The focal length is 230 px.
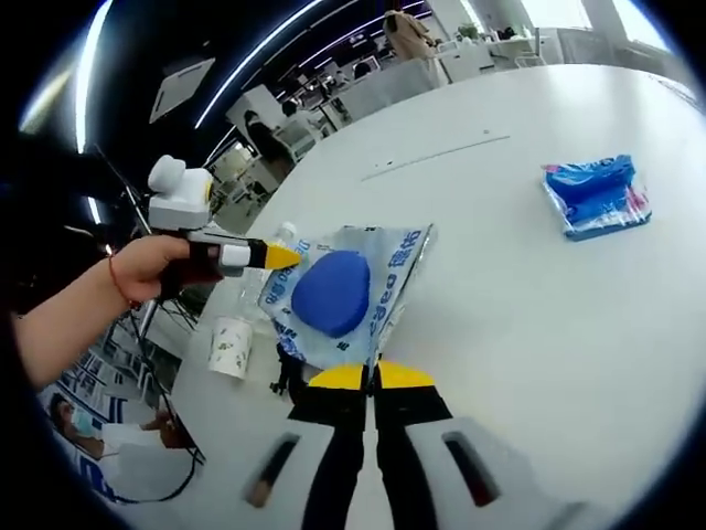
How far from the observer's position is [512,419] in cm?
10.6

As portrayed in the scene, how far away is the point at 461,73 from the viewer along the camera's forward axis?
199.0 centimetres

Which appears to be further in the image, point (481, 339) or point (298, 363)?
point (298, 363)

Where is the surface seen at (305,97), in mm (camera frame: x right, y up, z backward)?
(-945, 2476, -2890)

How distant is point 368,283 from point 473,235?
0.136 meters

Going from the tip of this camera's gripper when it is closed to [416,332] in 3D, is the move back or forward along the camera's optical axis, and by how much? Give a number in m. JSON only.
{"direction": "forward", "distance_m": 0.067}

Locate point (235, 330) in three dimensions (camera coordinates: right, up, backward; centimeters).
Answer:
(-17.9, -10.0, -27.1)

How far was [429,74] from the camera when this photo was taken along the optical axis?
0.779 m

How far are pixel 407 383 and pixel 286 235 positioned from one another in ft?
1.168

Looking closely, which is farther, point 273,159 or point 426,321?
point 273,159

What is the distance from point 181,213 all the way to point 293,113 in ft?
9.880

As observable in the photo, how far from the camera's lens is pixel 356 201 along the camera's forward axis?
0.403 m

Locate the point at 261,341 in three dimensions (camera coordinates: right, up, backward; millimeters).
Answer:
(-151, -122, -298)

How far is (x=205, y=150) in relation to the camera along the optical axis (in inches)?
160.81

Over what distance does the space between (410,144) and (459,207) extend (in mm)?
261

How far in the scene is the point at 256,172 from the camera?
12.645 feet

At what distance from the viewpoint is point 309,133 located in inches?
100.05

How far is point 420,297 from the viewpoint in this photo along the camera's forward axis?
21.6 centimetres

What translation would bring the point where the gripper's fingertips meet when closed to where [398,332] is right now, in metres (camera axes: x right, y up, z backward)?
(0.019, -0.014, -0.076)

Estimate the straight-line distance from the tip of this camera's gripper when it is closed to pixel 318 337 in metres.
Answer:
0.057

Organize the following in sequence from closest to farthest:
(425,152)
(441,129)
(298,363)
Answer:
(298,363) → (425,152) → (441,129)

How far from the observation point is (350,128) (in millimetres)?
879

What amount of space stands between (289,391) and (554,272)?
10.90 inches

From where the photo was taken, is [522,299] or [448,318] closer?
[522,299]

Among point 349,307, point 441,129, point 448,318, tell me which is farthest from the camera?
point 441,129

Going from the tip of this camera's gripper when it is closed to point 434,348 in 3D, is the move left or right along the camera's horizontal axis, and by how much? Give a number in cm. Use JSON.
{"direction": "right", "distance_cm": 4.5}

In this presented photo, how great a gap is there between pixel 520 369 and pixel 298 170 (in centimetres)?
91.6
